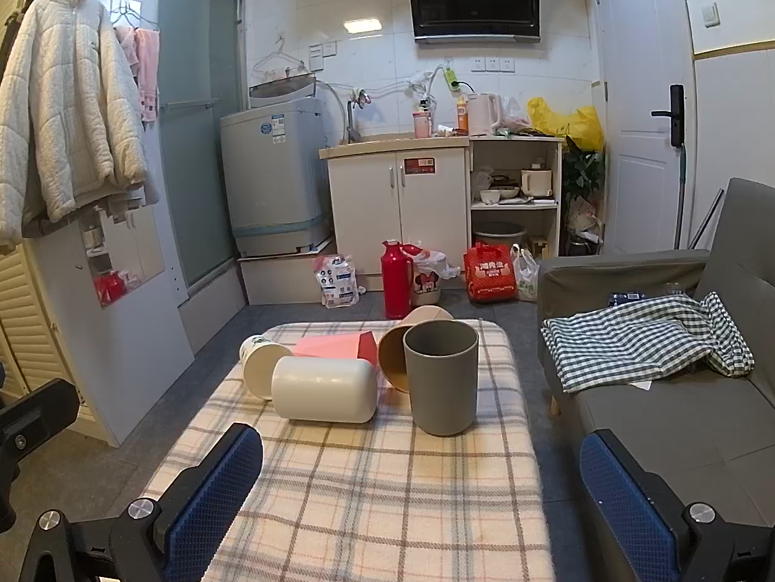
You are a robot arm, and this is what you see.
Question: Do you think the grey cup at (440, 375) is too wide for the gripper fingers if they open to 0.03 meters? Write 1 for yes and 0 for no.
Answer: 1

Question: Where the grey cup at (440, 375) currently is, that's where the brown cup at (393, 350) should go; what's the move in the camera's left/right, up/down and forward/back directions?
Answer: right: 0.051 meters; down: 0.013 meters; back: 0.109 meters

